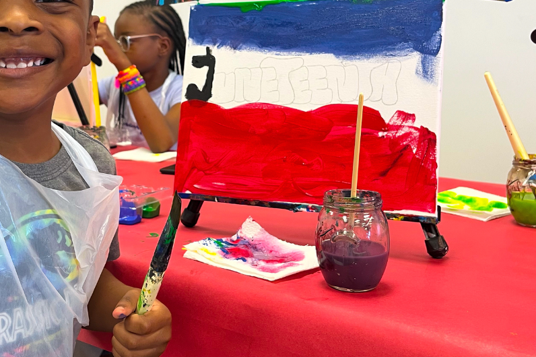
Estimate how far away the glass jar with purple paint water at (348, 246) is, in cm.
70.9
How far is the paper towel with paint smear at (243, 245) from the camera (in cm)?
83.3
